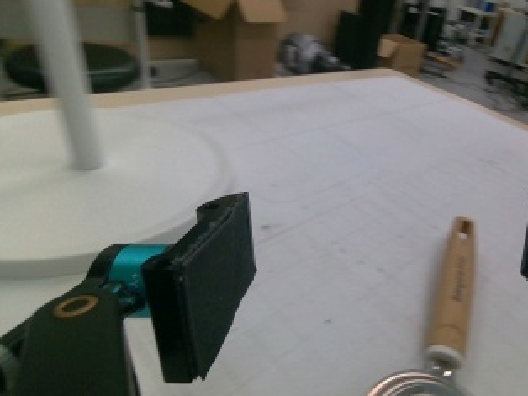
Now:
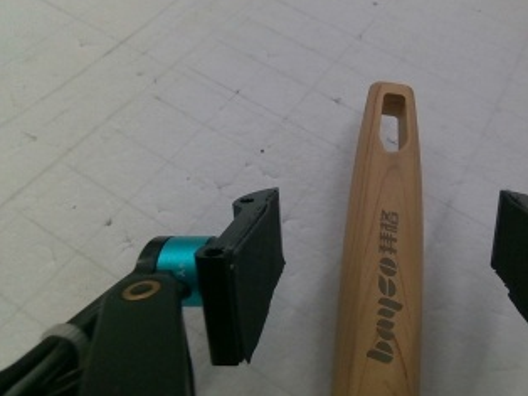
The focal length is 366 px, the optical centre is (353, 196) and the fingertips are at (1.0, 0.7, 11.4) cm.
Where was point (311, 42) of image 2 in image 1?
[423, 201]
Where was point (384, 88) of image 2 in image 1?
[461, 218]
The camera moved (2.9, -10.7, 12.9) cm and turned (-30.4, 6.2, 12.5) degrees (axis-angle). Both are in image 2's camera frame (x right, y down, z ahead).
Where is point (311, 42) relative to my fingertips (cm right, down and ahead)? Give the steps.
In image 1: (423, 201)
Lens distortion: small
Corrected for the turn = (423, 201) rotated by (30.4, -6.2, -12.5) degrees = (365, -23)
Disparity in y = -23 - 42 = -65 px
Pixels from centre = -23 - 196 = -219 px
Depth = (focal length × move down - pixels from centre × move ahead) / disparity = (366 × (-10.7) - (-219) × 12.9) / (-65) = (-3916.2 - (-2825.1)) / (-65) = -1091.1 / (-65) = 16.8 cm
Right of the camera = (x - centre x) × depth / focal length = (311 - 353) × 16.8 / 366 = -1.9 cm
Down from the camera = (y - centre y) × depth / focal length = (42 - 196) × 16.8 / 366 = -7.1 cm
From the fingertips = (right, down, depth) - fingertips = (-1.9, -7.1, 16.8) - (1.0, 0.7, 11.4) = (-2.9, -7.8, 5.4) cm
Between the fingers? no
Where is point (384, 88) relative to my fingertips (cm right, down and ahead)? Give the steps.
In image 1: (461, 218)
Lens distortion: small
Corrected for the turn = (461, 218) rotated by (30.4, -6.2, -12.5) degrees = (409, -10)
Disparity in y = -10 - 88 = -98 px
Pixels from centre = -10 - 196 = -206 px
Depth = (focal length × move down - pixels from centre × move ahead) / disparity = (366 × (-10.7) - (-206) × 12.9) / (-98) = (-3916.2 - (-2657.4)) / (-98) = -1258.8 / (-98) = 12.8 cm
Right of the camera = (x - centre x) × depth / focal length = (384 - 353) × 12.8 / 366 = 1.1 cm
Down from the camera = (y - centre y) × depth / focal length = (88 - 196) × 12.8 / 366 = -3.8 cm
From the fingertips = (right, down, depth) - fingertips = (1.1, -3.8, 12.8) - (1.0, 0.7, 11.4) = (0.1, -4.5, 1.4) cm
Between the fingers? no
